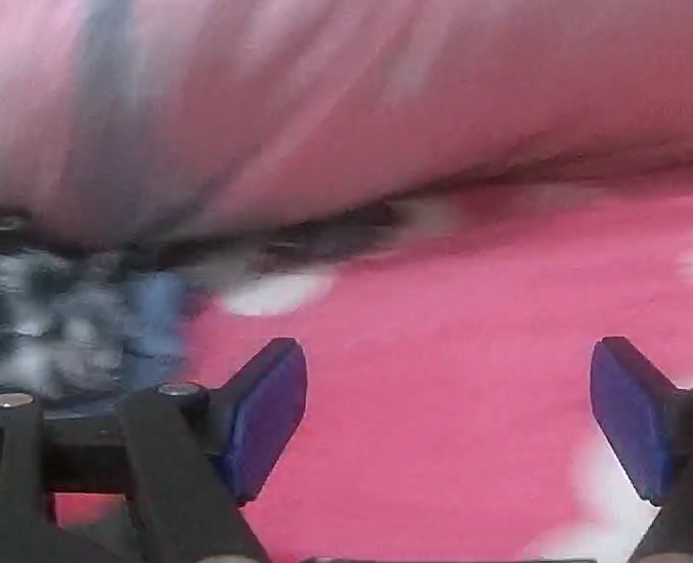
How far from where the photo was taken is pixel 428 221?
1.733ft

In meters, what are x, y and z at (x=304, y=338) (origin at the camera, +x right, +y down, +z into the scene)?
(-0.026, 0.035, 0.471)

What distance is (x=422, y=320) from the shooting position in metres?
0.444

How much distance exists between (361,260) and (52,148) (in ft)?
0.785

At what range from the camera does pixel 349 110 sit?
45.6 centimetres

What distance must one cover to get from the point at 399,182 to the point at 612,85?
0.534 feet

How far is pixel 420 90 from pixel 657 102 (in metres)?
0.145

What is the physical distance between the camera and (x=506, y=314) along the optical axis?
419 millimetres

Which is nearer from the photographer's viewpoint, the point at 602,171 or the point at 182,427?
the point at 182,427

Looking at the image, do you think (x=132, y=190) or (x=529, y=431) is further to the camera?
(x=132, y=190)

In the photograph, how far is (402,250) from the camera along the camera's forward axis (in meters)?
0.512

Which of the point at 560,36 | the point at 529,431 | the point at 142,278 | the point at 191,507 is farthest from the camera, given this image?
the point at 142,278

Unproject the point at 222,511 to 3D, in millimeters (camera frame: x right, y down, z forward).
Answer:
(-13, 23, 73)

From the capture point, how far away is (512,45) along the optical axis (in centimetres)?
40.6

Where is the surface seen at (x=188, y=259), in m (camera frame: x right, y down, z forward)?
(-0.125, -0.015, 0.600)

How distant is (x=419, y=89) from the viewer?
438mm

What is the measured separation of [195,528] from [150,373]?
0.443 m

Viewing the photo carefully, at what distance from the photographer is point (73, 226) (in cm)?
57.8

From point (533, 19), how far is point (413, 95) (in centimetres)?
8.6

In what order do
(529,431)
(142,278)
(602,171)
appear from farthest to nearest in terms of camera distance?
1. (142,278)
2. (602,171)
3. (529,431)

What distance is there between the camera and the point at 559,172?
497 millimetres

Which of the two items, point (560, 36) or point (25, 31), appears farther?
point (25, 31)

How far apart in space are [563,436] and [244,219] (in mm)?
303
